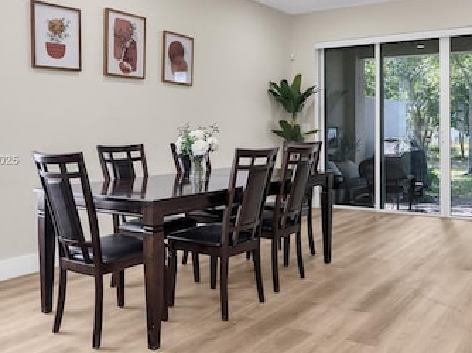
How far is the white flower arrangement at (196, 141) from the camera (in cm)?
350.2
